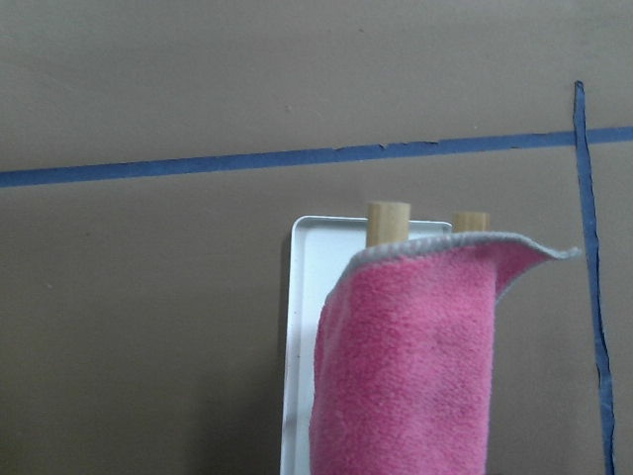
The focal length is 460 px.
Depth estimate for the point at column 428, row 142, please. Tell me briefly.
Roughly 30.6 centimetres.

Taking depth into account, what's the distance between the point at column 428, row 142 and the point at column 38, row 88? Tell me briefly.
That's roughly 25.7 centimetres.

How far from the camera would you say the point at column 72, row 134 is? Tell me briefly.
29.6 centimetres from the camera.

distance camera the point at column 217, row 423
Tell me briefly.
The camera is 29.4 centimetres from the point at column 217, row 423.

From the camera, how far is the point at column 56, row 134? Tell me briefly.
It's 29.6 centimetres away.

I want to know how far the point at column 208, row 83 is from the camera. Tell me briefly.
Somewhere near 30.1 centimetres.

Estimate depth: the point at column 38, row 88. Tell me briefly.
It's about 29.6 centimetres away.

